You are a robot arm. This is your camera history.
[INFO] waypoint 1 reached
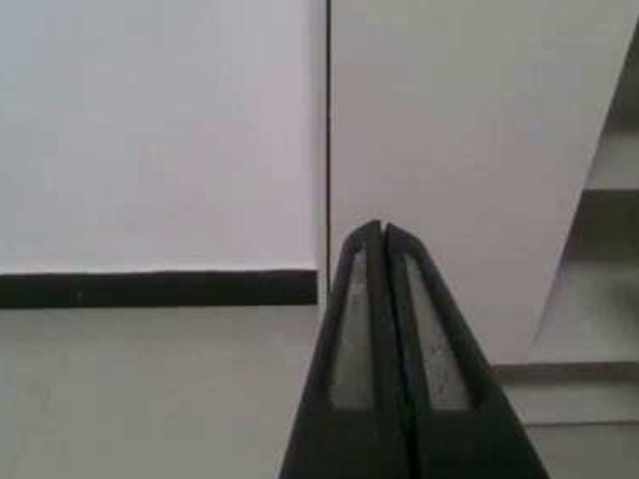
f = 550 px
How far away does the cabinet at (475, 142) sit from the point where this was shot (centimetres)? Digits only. 54.8
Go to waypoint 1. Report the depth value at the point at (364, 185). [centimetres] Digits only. 56.9
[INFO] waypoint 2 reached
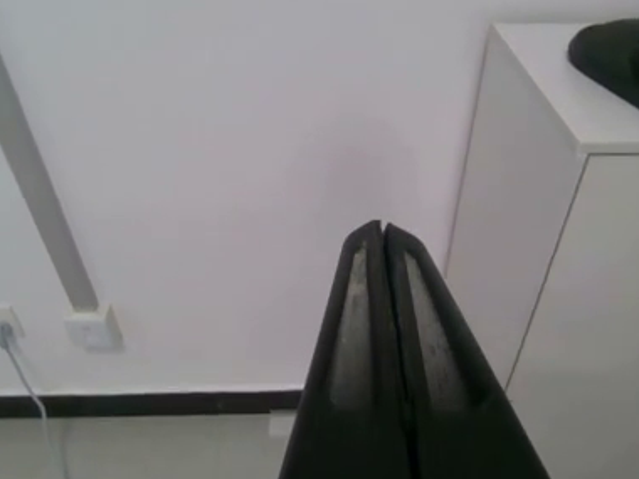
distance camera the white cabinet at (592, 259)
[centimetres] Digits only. 53.7
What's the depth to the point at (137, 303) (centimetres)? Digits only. 95.7
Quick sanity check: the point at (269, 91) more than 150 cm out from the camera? no
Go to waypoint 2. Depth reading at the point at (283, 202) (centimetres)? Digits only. 84.6
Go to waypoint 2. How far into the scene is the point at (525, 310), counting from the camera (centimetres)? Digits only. 59.5
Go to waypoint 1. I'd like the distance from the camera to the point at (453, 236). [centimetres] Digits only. 61.3
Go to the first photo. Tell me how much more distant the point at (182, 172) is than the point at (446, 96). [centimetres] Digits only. 35.2
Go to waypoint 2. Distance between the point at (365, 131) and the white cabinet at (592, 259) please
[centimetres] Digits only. 36.7
